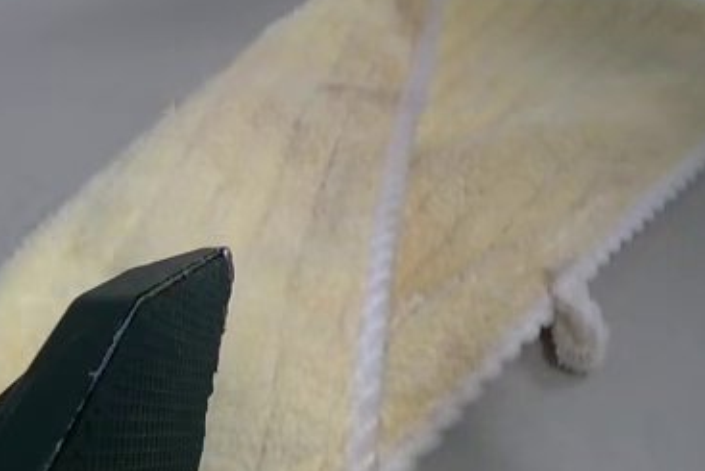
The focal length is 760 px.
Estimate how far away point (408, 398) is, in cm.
15.9
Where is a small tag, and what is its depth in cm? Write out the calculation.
Location: (575, 327)
Edges: (551, 320), (605, 324)
Size in the image = sqrt((605 - 551)^2 + (324 - 320)^2) = 54 px
Real size: about 1.3 cm
Depth = focal length * real size / size in the image = 760 * 1.3 / 54 = 18.3 cm
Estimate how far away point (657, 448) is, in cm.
16.3
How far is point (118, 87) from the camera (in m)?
0.259
